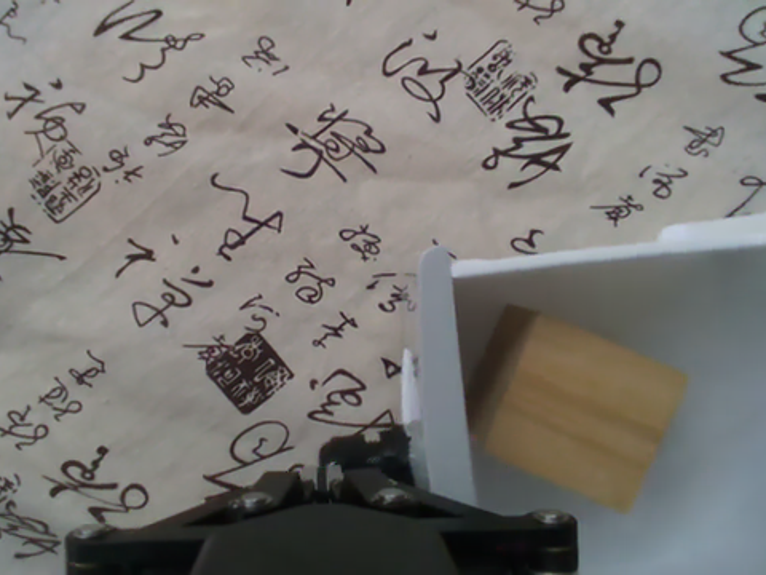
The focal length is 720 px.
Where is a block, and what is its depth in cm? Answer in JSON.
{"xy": [573, 400], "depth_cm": 27.4}
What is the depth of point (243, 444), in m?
0.332
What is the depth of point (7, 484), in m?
0.303
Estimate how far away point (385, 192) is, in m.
0.333
